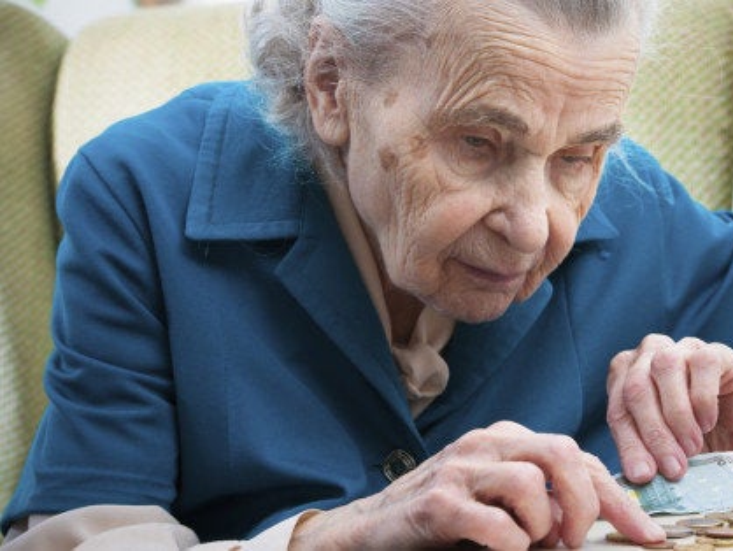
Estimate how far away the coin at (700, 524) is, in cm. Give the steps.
Endpoints: (677, 523), (724, 523)
True size ≈ 2.0 cm
Size in the image = 724 - 677 = 47 px
Focal length ≈ 2110 px
Distance = focal length × true size / size in the image = 2110 × 2.0 / 47 = 89.8 cm
